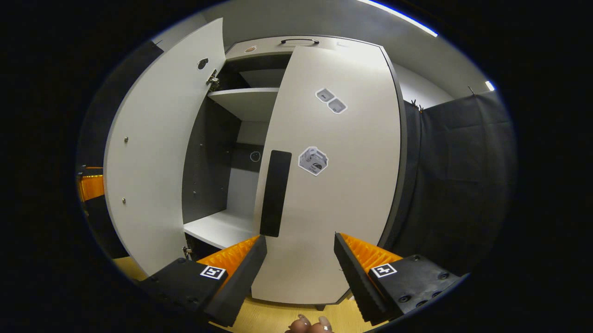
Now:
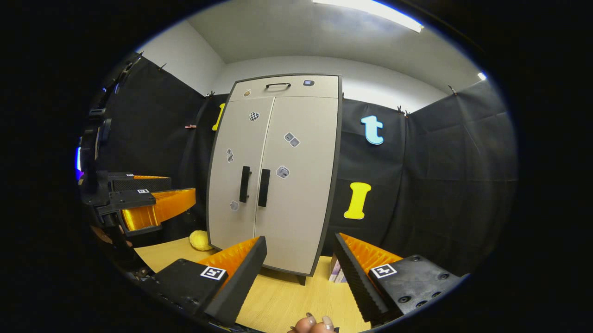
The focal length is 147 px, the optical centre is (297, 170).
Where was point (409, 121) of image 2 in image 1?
[424, 117]
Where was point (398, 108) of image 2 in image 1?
[412, 102]
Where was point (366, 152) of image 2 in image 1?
hidden
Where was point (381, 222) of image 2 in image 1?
[395, 227]
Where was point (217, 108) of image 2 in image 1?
hidden
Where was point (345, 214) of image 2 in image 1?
hidden
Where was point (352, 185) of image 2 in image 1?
hidden
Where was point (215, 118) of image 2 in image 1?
hidden
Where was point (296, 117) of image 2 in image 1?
[334, 73]
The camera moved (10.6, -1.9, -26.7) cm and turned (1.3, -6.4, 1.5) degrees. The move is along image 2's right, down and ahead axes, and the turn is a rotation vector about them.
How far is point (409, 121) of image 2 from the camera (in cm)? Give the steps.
In image 1: (424, 117)
Lens distortion: too large to triangulate
Depth ≈ 94.3 cm
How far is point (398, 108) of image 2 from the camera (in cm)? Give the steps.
In image 1: (412, 102)
Lens distortion: too large to triangulate
Depth ≈ 99.2 cm
